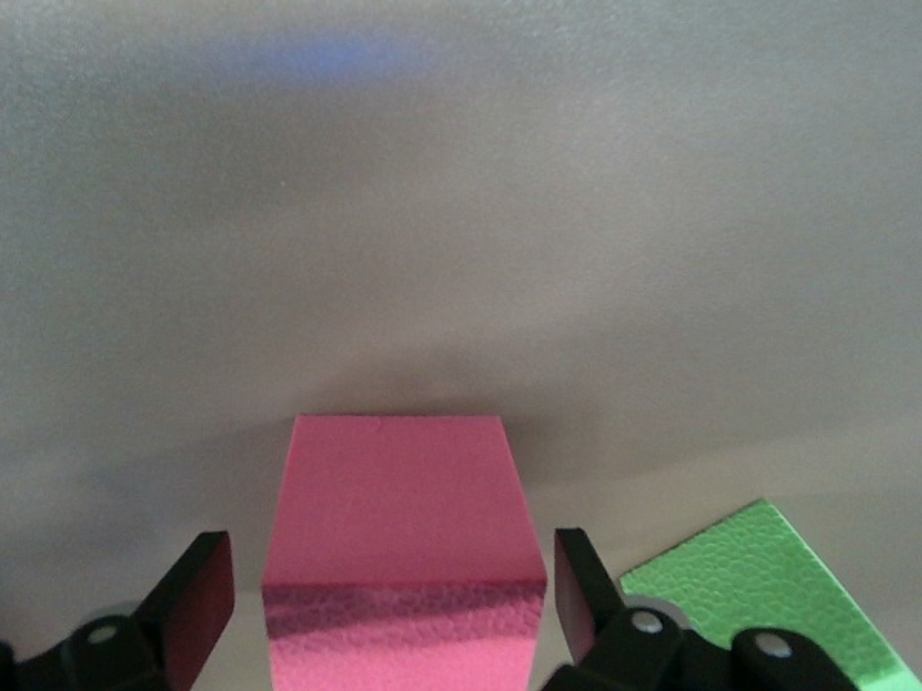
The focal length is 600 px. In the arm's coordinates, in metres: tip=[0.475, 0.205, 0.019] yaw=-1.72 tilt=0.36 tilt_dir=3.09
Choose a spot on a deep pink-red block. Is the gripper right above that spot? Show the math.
Deep pink-red block: at (404, 579)
Going straight down, the gripper lands at: (394, 541)
Gap right in the image ≈ 0.004 m
Gap up in the image ≈ 0.024 m (measured parallel to the ground, though from here the point appears below the landing spot)
Image right, in the arm's axes = (cos(yaw), sin(yaw)) = (cos(-1.72), sin(-1.72)) = (-0.149, -0.989)
Image up, in the arm's axes = (-sin(yaw), cos(yaw)) = (0.989, -0.149)
Move = gap right × image right + gap up × image up = 0.004 × (-0.149, -0.989) + 0.024 × (0.989, -0.149) = (0.023, -0.008) m
Goal = tip + move = (0.475, 0.205) + (0.023, -0.008) = (0.498, 0.197) m
Distance to move = √(0.023² + (-0.008)²) = 0.024 m
Lined up (within 0.02 m)? 0.024 ≥ 0.02, so no
